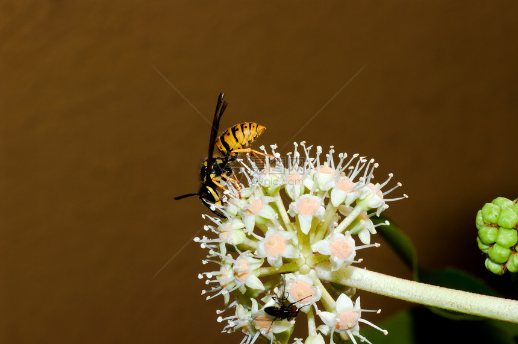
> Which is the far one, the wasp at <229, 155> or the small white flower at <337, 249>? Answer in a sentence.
The wasp, it's more distant.
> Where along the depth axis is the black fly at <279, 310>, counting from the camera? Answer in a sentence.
I'd estimate 76 mm.
